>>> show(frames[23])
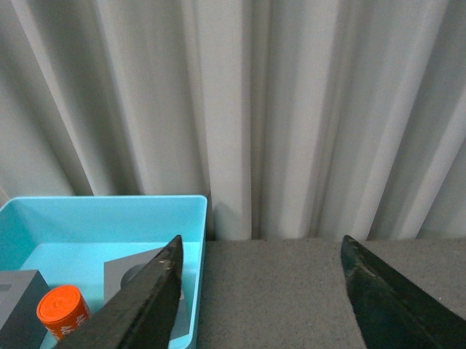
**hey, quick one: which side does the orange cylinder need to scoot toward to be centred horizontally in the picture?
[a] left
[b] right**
[b] right

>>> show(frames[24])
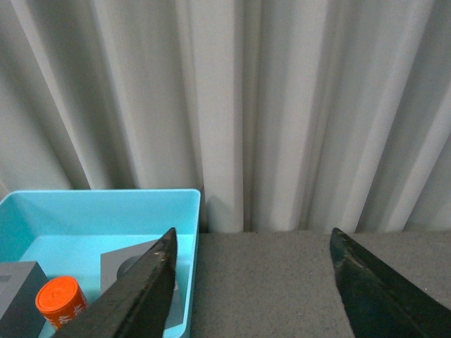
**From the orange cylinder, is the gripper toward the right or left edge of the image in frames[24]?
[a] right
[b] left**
[a] right

